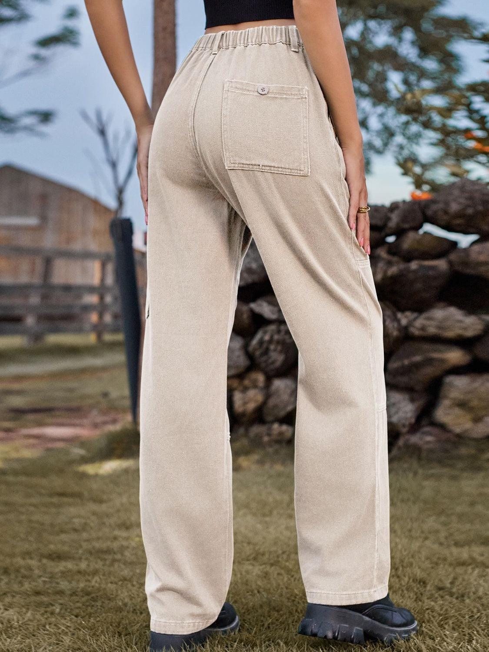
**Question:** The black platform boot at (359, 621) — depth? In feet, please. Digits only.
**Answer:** 6.3

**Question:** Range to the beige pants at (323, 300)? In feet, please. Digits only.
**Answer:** 6.2

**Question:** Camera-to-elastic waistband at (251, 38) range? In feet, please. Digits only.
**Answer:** 6.2

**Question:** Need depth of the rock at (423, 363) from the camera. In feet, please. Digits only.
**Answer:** 12.8

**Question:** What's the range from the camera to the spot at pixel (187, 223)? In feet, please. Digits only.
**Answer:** 6.4

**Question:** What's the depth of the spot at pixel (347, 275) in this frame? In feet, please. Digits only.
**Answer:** 6.2

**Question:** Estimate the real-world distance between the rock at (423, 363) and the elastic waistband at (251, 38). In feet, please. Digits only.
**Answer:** 7.3

